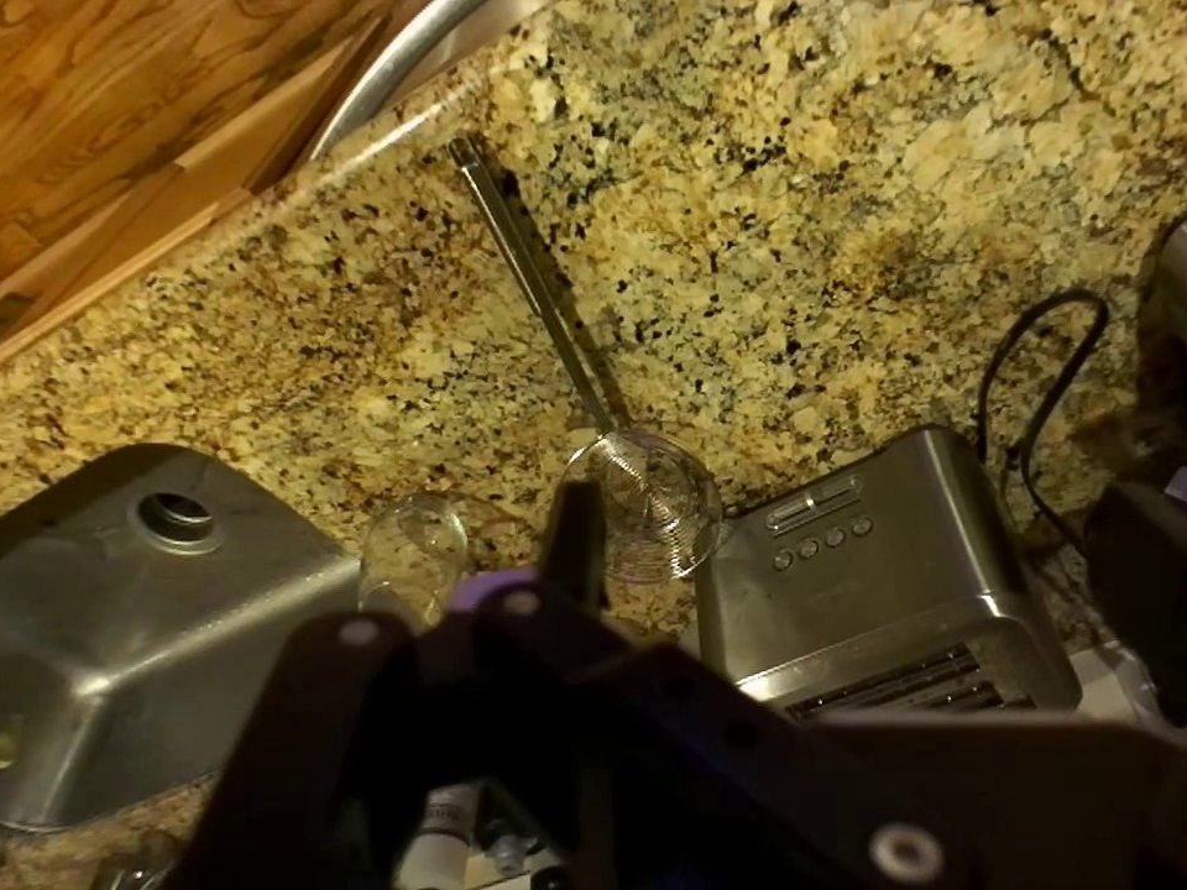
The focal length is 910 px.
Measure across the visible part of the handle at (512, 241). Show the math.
True size ~ 25.4 cm
Edge pixels: (459, 138), (610, 430)
Size in the image = sqrt((610 - 459)**2 + (430 - 138)**2) = 329 px
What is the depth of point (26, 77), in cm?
150.2
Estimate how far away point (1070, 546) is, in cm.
86.2
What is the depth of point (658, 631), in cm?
93.3
